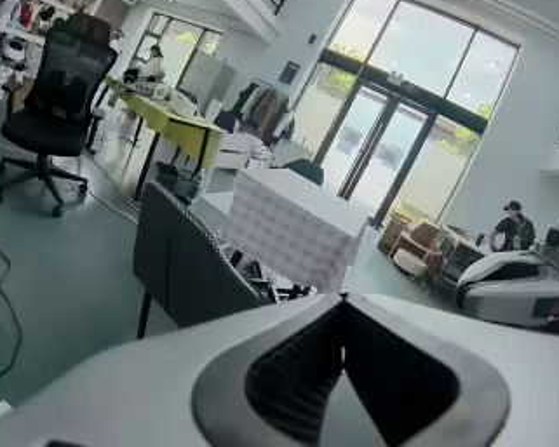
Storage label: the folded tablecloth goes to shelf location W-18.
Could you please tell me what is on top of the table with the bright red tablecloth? The tablecloth is yellow-green, not red.
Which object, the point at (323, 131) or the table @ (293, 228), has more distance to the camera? point at (323, 131)
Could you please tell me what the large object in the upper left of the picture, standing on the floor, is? A black office chair
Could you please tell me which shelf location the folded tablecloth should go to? The folded tablecloth should go to shelf location W-18.
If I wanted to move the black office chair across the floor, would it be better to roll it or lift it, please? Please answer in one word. Roll
